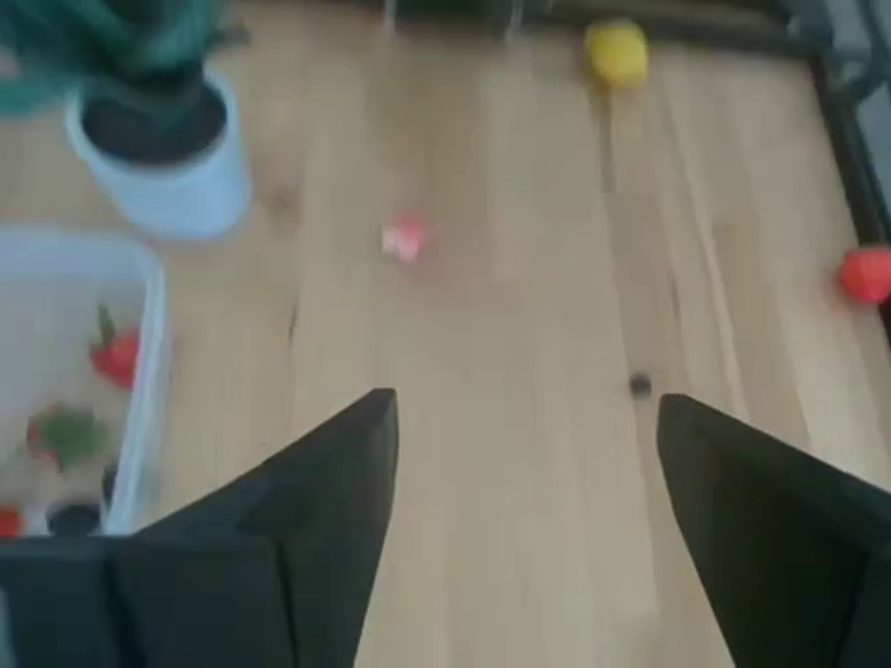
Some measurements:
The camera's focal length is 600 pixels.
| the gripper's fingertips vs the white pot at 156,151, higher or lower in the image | Lower |
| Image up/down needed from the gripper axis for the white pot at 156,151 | Up |
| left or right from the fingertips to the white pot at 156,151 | Left |
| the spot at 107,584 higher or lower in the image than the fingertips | Lower |
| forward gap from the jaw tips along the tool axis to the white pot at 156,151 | 10.1 in |
